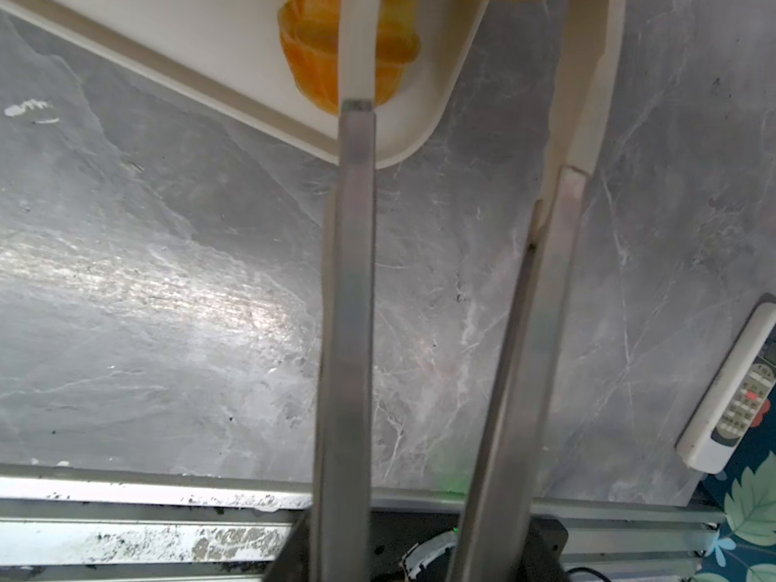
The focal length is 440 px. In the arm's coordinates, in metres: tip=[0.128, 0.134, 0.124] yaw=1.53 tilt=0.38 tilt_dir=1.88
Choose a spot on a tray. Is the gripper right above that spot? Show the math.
Tray: pixel (183, 20)
Going straight down, the gripper lands at: (312, 308)
Offset right in the image ~ -0.036 m
Offset up in the image ~ 0.106 m
Image right, in the arm's axes = (cos(yaw), sin(yaw)) = (cos(1.53), sin(1.53)) = (0.041, 0.999)
Image up, in the arm's axes = (-sin(yaw), cos(yaw)) = (-0.999, 0.041)
Move = offset right * image right + offset up * image up = -0.036 * (0.041, 0.999) + 0.106 * (-0.999, 0.041) = (-0.107, -0.032) m
Target = tip + move = (0.128, 0.134) + (-0.107, -0.032) = (0.021, 0.102) m
Distance to move = sqrt((-0.107)**2 + (-0.032)**2) = 0.112 m
Lined up (within 0.02 m)? 0.112 >= 0.02, so no
